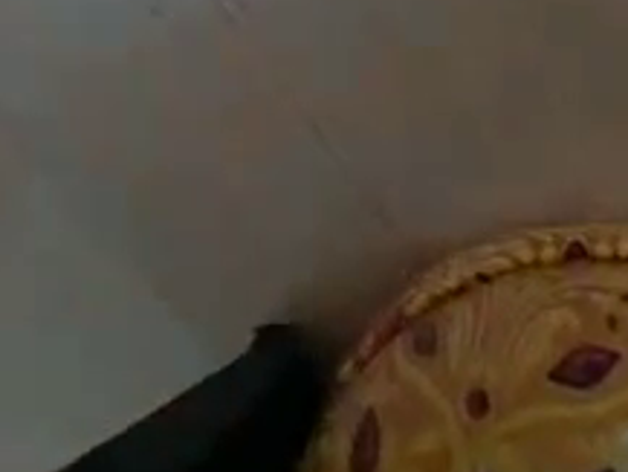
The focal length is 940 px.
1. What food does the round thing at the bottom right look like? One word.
Pie
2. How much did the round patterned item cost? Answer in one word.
Unknown
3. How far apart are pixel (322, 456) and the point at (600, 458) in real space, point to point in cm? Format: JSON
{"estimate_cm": 2.5}
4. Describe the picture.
A dim, blurry close-up shows part of a round yellow item with dark reddish marks and a raised rim, next to a black shape on a plain greyish surface.
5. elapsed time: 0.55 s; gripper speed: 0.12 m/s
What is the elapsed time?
The elapsed time is 0.55 s.
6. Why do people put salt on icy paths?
Salt lowers the freezing point of water, which helps the ice melt.
